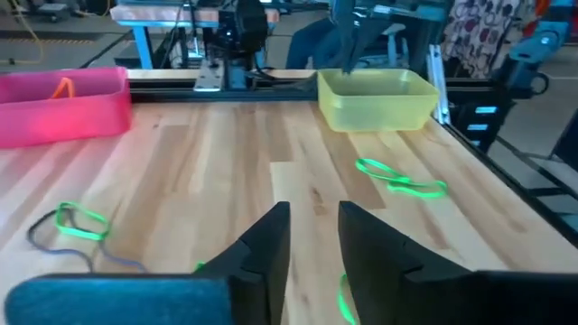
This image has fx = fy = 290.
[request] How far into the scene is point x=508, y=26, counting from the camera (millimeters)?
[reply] 2151mm.
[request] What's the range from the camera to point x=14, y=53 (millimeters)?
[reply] 3221mm.
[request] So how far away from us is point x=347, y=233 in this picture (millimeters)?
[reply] 92mm.
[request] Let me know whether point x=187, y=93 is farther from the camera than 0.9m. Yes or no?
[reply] No.
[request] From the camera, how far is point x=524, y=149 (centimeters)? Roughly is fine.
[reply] 213cm.
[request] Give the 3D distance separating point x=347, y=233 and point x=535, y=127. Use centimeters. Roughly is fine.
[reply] 310cm.
